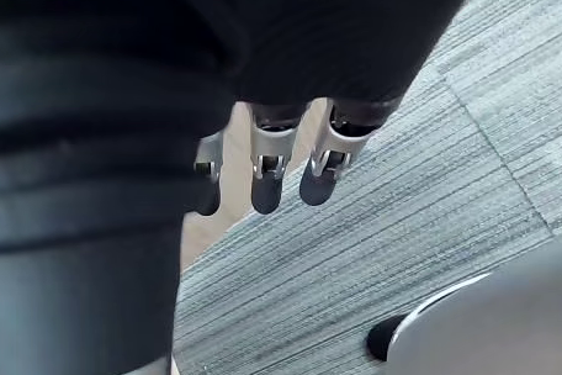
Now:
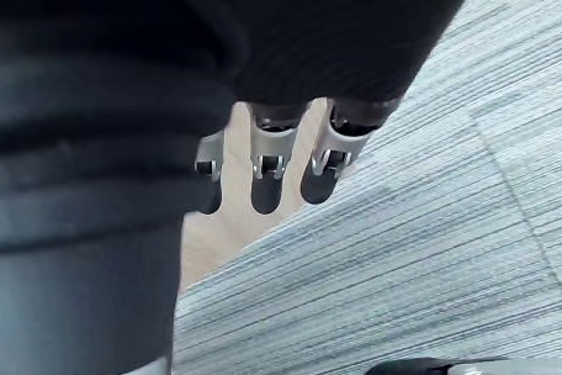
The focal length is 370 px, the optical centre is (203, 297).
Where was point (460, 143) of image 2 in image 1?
[431, 99]
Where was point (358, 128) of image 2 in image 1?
on the gripper
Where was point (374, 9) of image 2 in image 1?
on the gripper
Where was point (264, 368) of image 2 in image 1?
[267, 343]
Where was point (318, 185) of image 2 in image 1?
on the gripper
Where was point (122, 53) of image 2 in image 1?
on the gripper
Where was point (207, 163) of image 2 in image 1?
on the gripper
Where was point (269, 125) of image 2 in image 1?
on the gripper
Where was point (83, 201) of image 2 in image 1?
on the gripper
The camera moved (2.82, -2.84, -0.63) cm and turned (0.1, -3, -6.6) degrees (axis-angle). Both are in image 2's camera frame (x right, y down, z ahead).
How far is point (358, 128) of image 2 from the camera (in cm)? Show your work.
In image 1: it moves with the camera, so can't triangulate
Depth ≈ 12.3 cm
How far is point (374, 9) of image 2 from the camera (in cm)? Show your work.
In image 1: it moves with the camera, so can't triangulate
Depth ≈ 5.9 cm
